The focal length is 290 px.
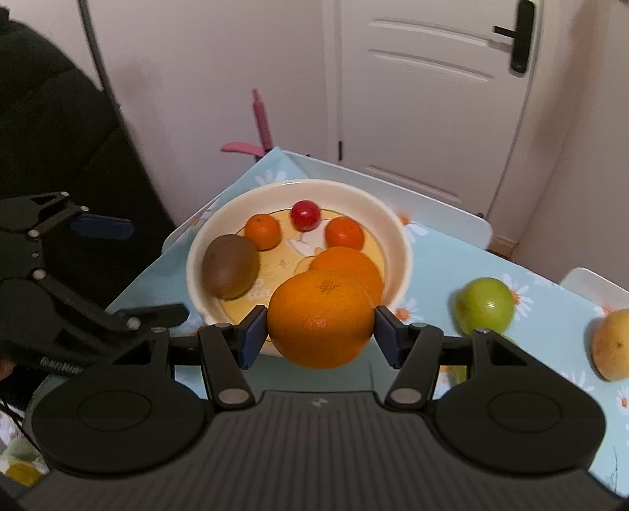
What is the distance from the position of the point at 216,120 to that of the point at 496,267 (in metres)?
0.81

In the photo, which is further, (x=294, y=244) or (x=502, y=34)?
(x=502, y=34)

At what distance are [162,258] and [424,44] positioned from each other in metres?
1.08

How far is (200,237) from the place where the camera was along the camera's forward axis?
0.883 feet

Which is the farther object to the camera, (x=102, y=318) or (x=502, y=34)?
(x=502, y=34)

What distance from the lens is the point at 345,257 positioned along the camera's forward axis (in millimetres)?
220

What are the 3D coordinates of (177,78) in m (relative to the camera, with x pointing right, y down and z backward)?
(-0.361, -0.417, -0.606)

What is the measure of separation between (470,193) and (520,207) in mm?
239

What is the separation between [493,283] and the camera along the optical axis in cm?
20.2

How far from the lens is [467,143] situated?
1008 mm

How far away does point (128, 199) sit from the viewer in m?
0.47

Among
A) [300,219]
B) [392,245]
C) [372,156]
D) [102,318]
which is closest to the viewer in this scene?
[102,318]

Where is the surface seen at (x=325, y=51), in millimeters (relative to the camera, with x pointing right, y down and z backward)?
(33, -802, -1053)

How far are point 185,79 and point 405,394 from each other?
821 mm

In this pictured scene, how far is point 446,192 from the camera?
1.22 meters

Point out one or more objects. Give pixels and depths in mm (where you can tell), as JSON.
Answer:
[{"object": "daisy-print tablecloth", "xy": [550, 326], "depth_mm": 213}, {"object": "cream bowl", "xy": [397, 244], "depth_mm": 263}, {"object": "green apple", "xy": [484, 306], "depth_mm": 195}, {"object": "big orange", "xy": [320, 318], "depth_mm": 118}, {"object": "red cherry tomato", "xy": [305, 214], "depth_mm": 294}, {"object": "yellowish fruit", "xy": [611, 344]}]

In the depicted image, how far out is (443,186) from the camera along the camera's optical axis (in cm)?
120.8

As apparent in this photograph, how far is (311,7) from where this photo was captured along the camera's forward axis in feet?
2.84
